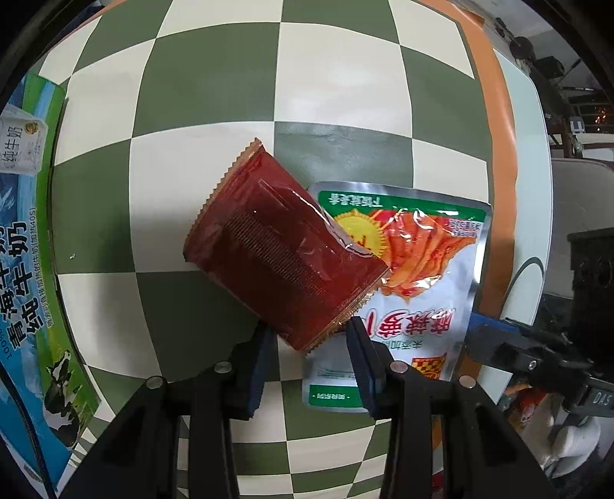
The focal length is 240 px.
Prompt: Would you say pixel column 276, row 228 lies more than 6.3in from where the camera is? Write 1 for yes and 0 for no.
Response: 0

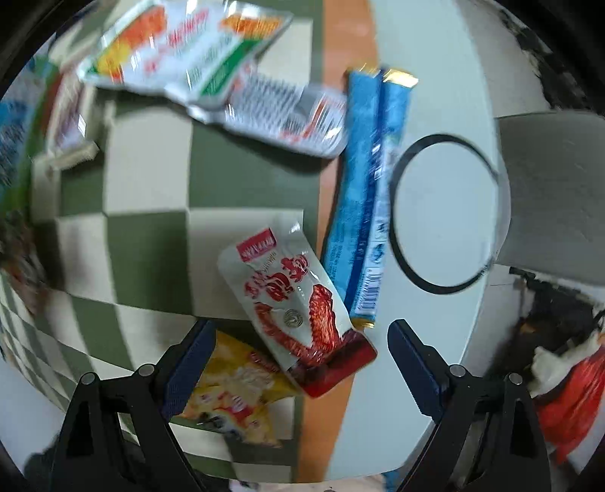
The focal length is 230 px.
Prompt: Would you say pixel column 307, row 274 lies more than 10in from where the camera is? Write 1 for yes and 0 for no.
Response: 0

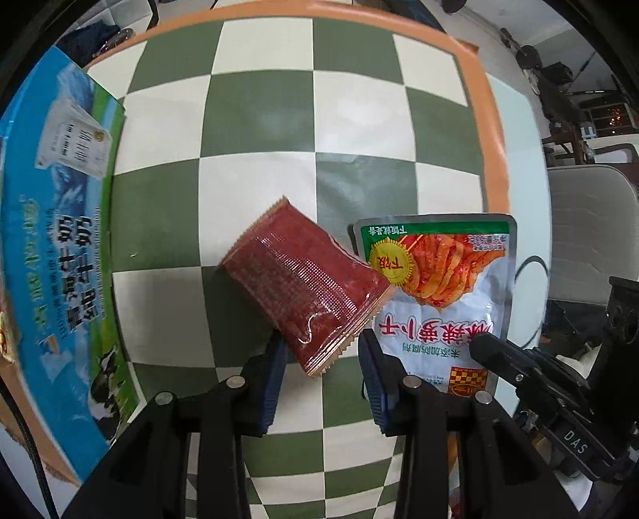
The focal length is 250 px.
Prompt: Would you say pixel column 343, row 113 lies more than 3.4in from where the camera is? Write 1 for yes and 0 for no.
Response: 1

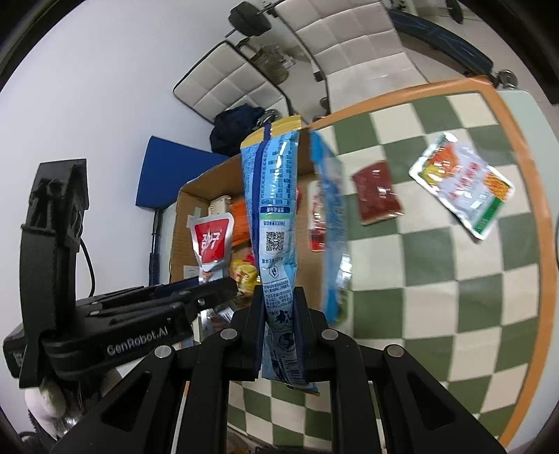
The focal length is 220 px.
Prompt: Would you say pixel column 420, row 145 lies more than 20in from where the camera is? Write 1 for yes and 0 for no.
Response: 0

